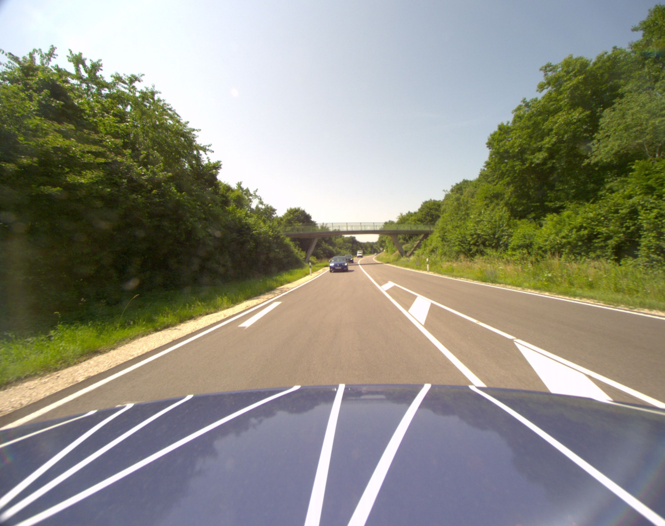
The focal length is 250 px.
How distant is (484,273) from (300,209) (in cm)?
4377

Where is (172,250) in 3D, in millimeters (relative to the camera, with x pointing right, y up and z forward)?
(-7520, 596, 12321)

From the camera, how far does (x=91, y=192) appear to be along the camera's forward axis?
7.46 metres

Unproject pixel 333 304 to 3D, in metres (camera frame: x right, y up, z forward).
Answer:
(0.06, -1.42, 8.74)

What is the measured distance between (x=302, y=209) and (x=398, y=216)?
71.7 ft

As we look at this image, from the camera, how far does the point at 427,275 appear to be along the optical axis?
17.8 meters

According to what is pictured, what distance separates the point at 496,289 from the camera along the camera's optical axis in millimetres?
10495

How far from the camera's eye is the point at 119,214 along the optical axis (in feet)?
28.1

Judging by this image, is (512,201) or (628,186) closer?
(628,186)

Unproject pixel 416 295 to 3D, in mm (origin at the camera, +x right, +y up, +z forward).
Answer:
(3308, -1251, 9754)

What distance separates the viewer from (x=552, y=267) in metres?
11.0

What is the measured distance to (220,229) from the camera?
14.2 meters

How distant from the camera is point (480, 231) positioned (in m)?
20.1

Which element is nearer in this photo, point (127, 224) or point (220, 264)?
point (127, 224)

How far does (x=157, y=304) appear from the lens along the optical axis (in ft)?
30.5

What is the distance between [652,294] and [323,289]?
11516mm

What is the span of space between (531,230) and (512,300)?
34.8ft

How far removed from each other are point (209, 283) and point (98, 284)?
525 cm

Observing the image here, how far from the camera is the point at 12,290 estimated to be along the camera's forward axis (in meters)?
6.93

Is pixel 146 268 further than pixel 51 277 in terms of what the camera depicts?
Yes

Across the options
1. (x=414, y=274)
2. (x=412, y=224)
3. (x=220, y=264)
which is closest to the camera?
(x=220, y=264)

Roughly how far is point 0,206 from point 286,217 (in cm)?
4650

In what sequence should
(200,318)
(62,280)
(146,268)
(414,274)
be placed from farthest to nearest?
(414,274), (146,268), (62,280), (200,318)
